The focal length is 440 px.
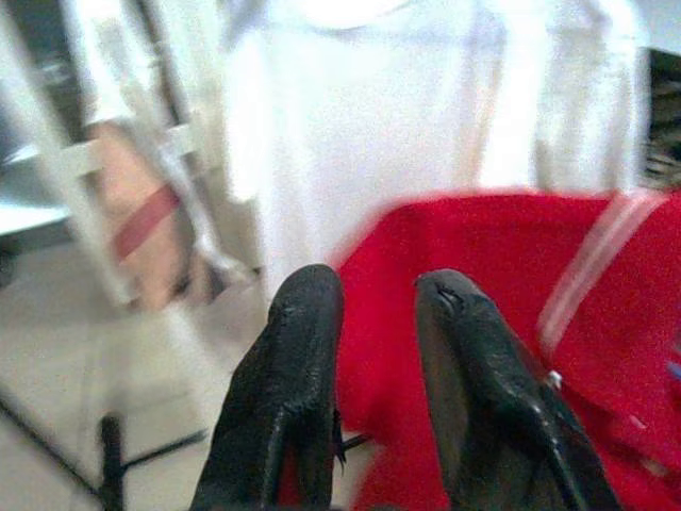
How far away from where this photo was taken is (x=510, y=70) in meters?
0.403

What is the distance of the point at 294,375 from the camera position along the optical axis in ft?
0.208

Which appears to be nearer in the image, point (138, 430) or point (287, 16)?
point (287, 16)

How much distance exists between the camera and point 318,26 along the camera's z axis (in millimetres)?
441

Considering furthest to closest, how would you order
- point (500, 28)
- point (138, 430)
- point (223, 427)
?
point (138, 430), point (500, 28), point (223, 427)

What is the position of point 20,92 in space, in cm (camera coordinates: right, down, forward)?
(-59.7, -30.2, 80.3)

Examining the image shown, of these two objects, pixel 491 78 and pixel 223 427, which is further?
pixel 491 78

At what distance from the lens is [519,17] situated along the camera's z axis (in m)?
0.379

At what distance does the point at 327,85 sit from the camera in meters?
0.477

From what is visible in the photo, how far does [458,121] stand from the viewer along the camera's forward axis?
459 millimetres

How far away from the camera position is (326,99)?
19.22 inches

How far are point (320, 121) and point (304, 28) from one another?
0.100m

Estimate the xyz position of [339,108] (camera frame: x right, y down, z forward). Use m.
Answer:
(-0.004, -0.166, 0.490)

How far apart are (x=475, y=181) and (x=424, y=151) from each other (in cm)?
6.7

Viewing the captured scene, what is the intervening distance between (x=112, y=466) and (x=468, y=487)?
0.962m

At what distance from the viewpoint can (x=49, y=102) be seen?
0.841 meters

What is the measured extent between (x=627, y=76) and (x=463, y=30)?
182 mm

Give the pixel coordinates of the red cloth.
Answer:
(512, 278)
